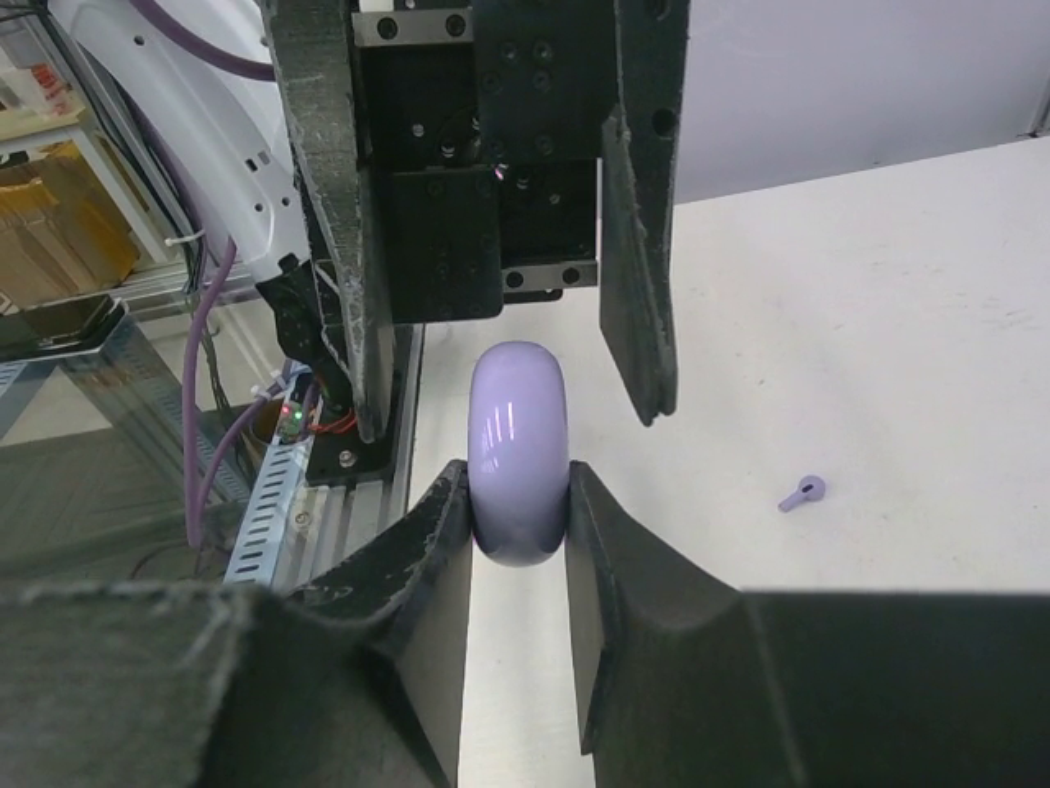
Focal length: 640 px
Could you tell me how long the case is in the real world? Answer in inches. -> Approx. 1.8 in
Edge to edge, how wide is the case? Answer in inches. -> Approx. 0.8 in
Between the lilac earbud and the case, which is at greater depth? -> The lilac earbud
